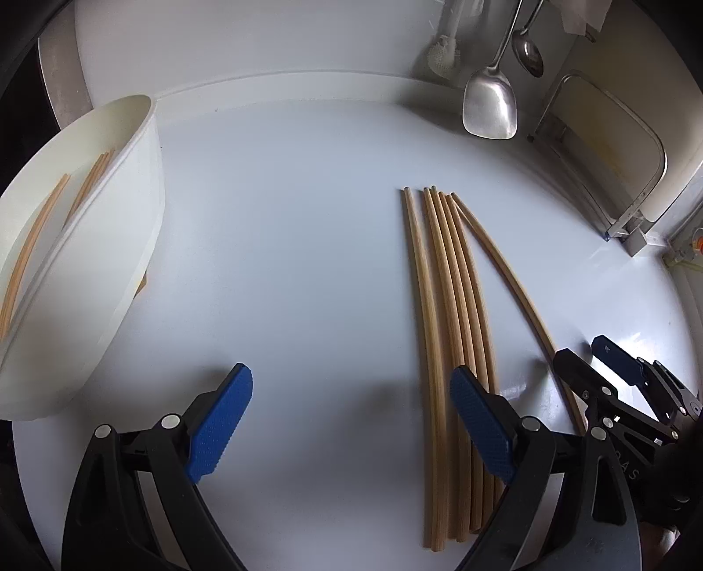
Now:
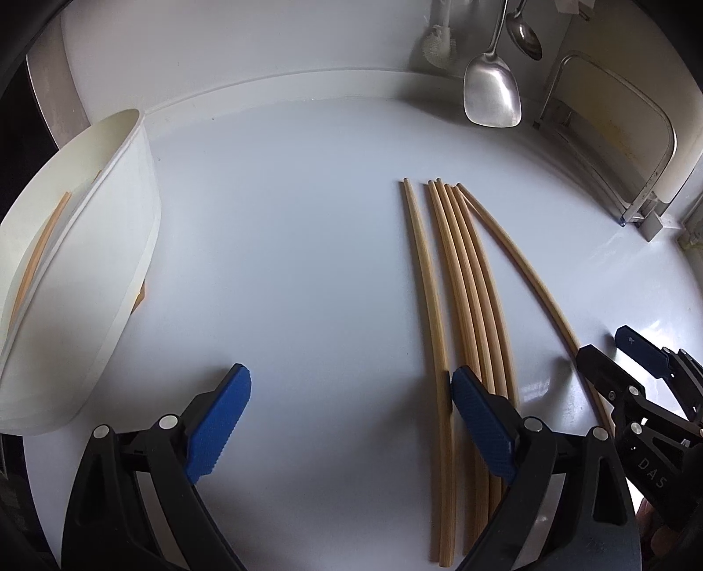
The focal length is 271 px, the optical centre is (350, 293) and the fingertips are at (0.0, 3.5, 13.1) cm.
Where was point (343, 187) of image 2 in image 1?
[346, 191]
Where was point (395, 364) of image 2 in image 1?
[391, 363]
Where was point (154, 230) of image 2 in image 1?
[157, 223]
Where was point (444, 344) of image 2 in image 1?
[437, 345]
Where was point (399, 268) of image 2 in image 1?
[397, 273]
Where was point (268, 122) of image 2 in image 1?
[272, 120]
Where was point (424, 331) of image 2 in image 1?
[419, 333]
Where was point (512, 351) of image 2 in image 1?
[495, 353]
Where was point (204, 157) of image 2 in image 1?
[208, 150]
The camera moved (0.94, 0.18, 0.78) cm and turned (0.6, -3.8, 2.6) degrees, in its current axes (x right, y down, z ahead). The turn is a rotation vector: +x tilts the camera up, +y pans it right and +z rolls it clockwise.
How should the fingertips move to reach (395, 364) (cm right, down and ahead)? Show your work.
In image 1: (391, 363)
Lens distortion: small
Corrected for the turn = (391, 363) rotated by (-0.6, 3.8, -2.6) degrees = (413, 365)
Parallax in x = 413 - 395 = 18 px
Pixels from centre = 413 - 350 = 63 px
Depth = (focal length * move right - pixels from centre * move ahead) / parallax = (271 * 0.94 - 63 * 0.78) / 18 = (254.74 - 49.14) / 18 = 205.6 / 18 = 11.4 cm
Right of the camera: about 2.0 cm
Down from the camera: about 3.1 cm
From the fingertips = (right, down, depth) - fingertips = (2.0, 3.1, 11.4) - (0.0, 3.5, 13.1) = (2.0, -0.4, -1.7) cm
Would the fingertips close on that exact spot? yes
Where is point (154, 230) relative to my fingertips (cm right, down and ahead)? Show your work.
In image 1: (157, 223)
Lens distortion: too large to triangulate
Estimated depth: about 13.7 cm
Right of the camera: about -12.7 cm
Down from the camera: about -4.0 cm
From the fingertips = (right, down, depth) - fingertips = (-12.7, -4.0, 13.7) - (0.0, 3.5, 13.1) = (-12.7, -7.5, 0.6) cm
Would the fingertips close on that exact spot? no
